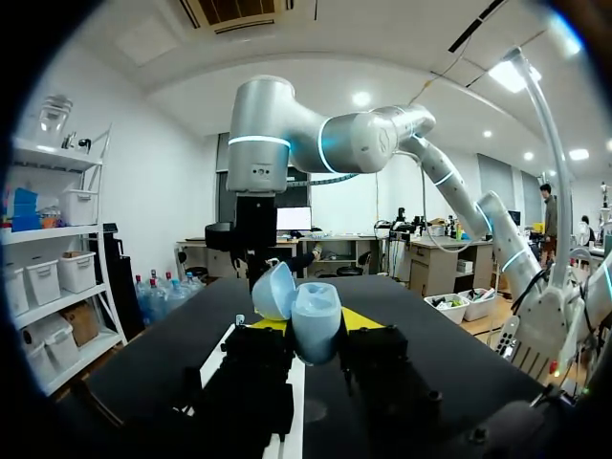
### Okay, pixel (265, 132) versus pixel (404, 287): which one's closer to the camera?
Pixel (265, 132).

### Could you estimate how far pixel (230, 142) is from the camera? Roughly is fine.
258 mm.

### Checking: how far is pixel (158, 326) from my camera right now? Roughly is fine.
312 mm.

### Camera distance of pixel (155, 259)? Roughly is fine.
1812 mm.

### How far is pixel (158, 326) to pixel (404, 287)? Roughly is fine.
702 mm.

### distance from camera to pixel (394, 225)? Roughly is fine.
2016 mm.

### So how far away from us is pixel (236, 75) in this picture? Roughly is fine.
1442 mm.

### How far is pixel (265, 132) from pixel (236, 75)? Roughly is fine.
2017 mm.

